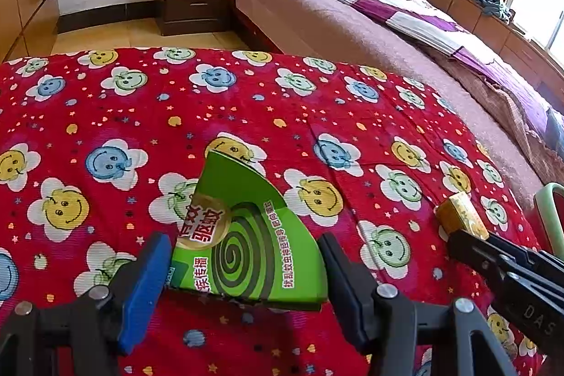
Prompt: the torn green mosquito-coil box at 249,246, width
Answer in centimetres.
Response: about 5.8 cm

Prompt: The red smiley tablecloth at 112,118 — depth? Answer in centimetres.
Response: about 17.6 cm

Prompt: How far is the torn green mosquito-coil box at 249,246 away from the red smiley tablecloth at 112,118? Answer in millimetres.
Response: about 129 mm

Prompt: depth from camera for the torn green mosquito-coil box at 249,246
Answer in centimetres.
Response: about 11.4 cm

